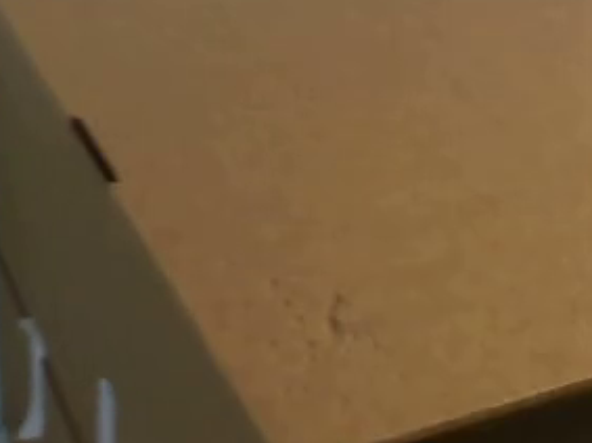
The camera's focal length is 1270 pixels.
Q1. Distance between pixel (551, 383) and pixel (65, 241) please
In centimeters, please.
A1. Looks like 21.6 cm.

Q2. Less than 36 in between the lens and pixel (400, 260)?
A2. yes

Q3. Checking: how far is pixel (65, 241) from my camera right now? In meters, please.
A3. It's about 0.498 m away.

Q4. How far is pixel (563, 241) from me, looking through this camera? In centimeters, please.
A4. Approximately 41.7 cm.

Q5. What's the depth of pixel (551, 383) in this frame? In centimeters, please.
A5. Looks like 35.9 cm.

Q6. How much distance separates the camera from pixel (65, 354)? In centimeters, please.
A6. It's about 53.7 cm away.

